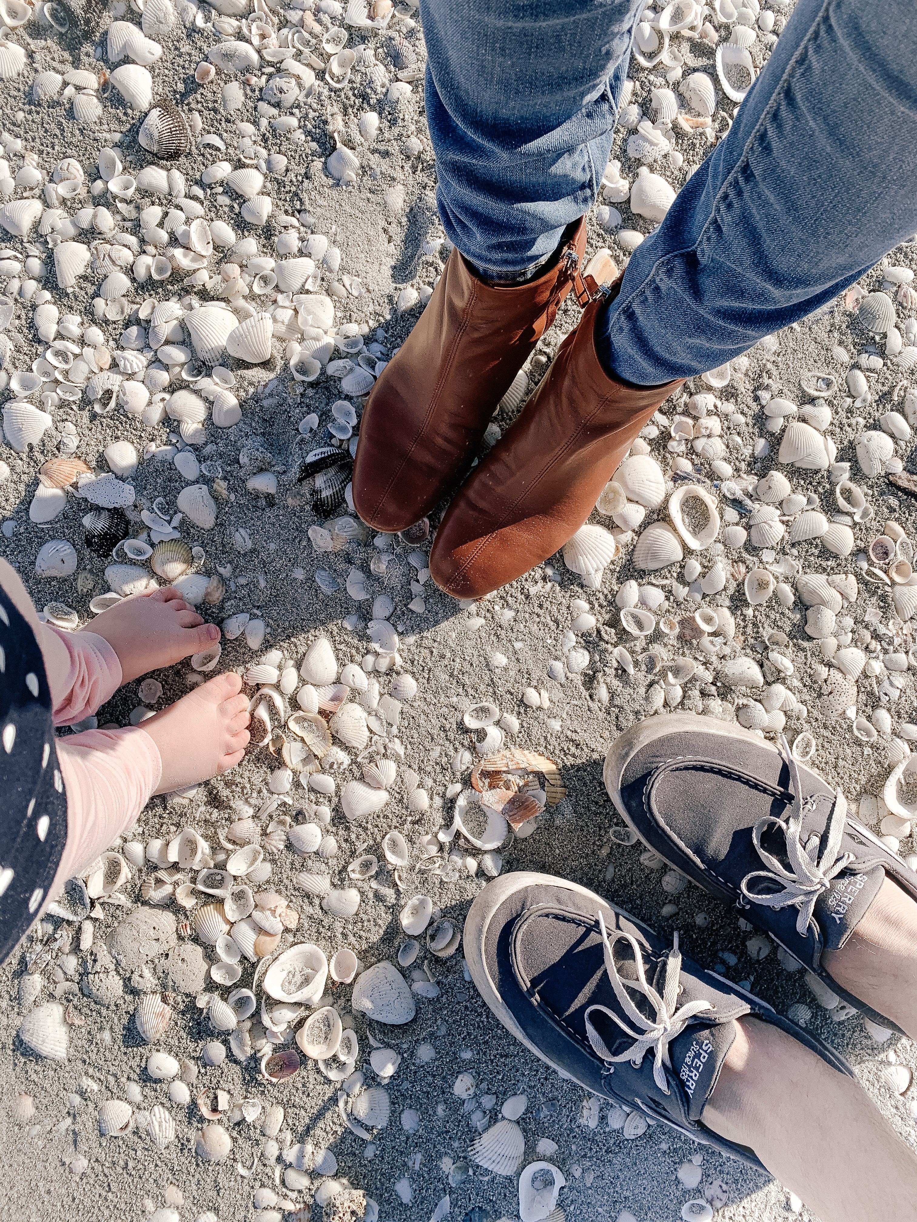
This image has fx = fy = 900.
How big is the shoelace bow seen at (798, 856) along its longest side?
(A) 6.1 centimetres (B) 12.9 centimetres
Answer:
B
How much distance separates the camera from the brown leather ankle boot seen at (449, 388)?
(A) 216.6 centimetres (B) 431.1 centimetres (C) 54.6 centimetres (D) 108.8 centimetres
Answer:
C
